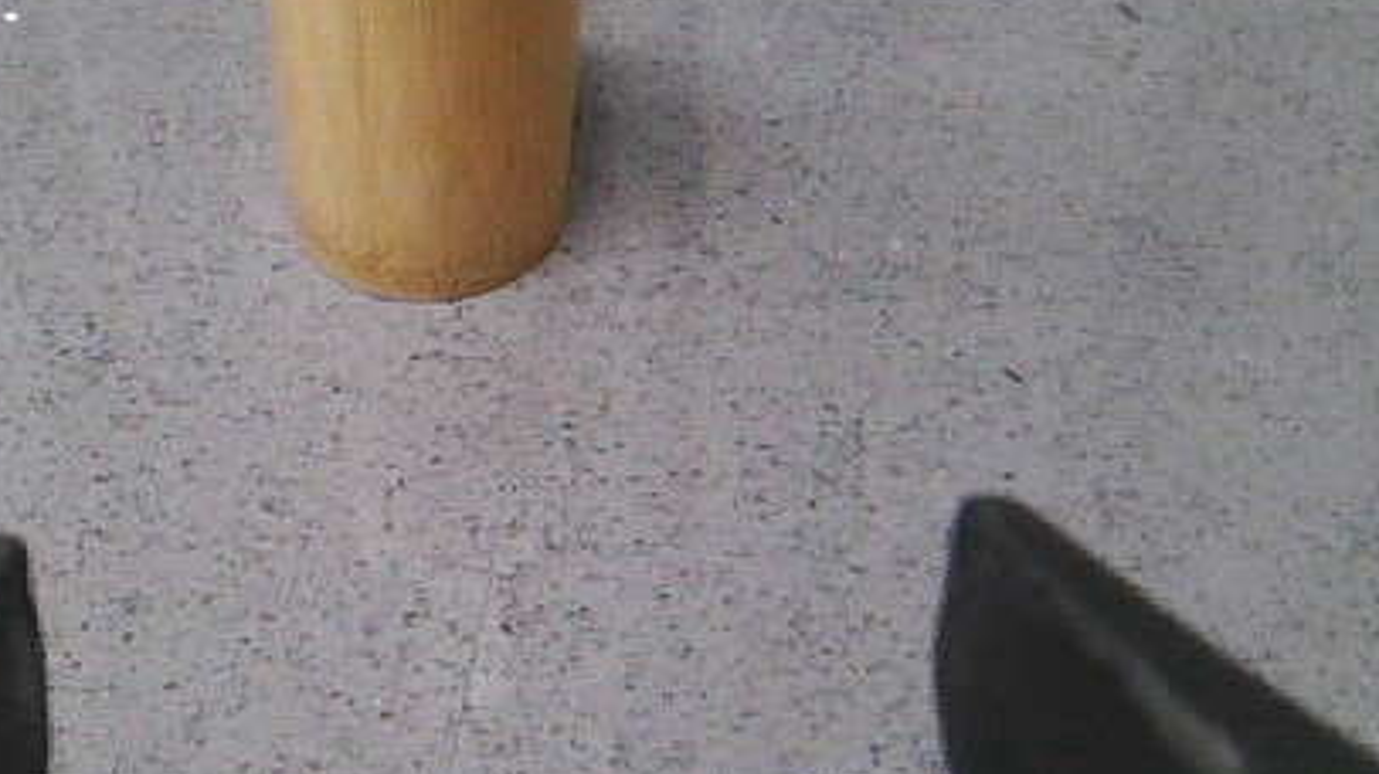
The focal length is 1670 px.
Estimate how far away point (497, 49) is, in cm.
39.2
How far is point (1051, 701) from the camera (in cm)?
9.6
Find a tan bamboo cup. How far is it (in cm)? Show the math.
Location: (426, 5)
Edge pixels: (270, 11), (579, 11)
Apparent size = 579 - 270 = 309 px
Physical size: about 7.5 cm
Depth = focal length * physical size / apparent size = 1670 * 7.5 / 309 = 40.5 cm
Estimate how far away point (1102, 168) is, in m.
0.496
